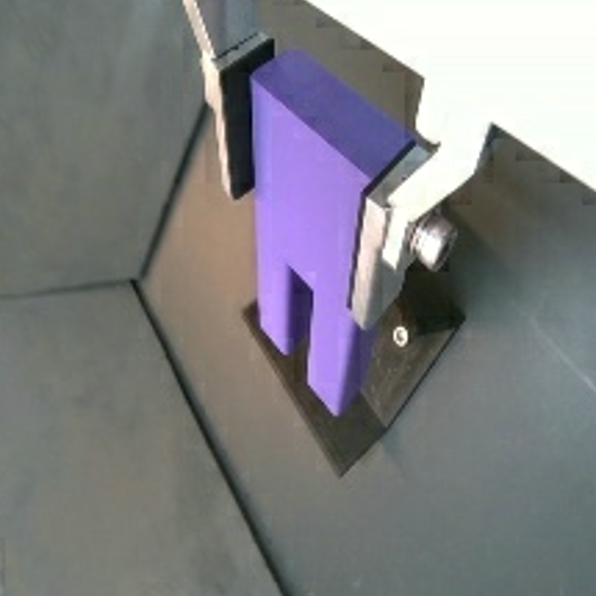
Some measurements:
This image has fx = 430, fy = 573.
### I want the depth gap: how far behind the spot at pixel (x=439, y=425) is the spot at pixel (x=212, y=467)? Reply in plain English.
The depth of the spot at pixel (x=212, y=467) minus the depth of the spot at pixel (x=439, y=425) comes out to 4.6 inches.

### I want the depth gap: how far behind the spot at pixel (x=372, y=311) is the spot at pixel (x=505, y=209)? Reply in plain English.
The depth of the spot at pixel (x=505, y=209) minus the depth of the spot at pixel (x=372, y=311) comes out to 4.9 inches.

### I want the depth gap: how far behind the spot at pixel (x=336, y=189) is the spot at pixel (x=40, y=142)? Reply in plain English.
The depth of the spot at pixel (x=40, y=142) minus the depth of the spot at pixel (x=336, y=189) comes out to 11.8 inches.

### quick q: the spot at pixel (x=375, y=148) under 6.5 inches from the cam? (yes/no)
yes

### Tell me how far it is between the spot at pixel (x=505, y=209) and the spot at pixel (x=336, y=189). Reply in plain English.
distance from the spot at pixel (x=505, y=209) to the spot at pixel (x=336, y=189) is roughly 6.8 inches

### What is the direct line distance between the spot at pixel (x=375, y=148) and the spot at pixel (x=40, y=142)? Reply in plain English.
The vector from the spot at pixel (x=375, y=148) to the spot at pixel (x=40, y=142) has a length of 16.6 inches.

